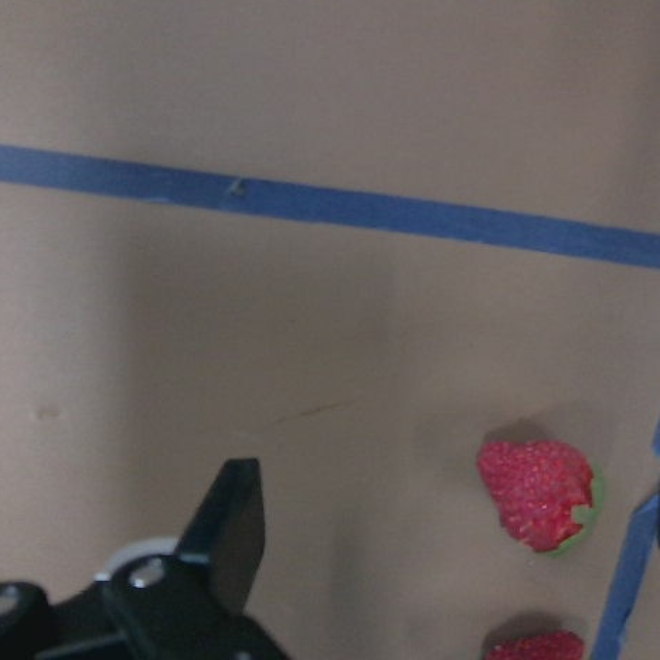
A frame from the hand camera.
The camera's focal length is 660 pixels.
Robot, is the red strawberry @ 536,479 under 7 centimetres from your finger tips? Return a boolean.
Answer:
true
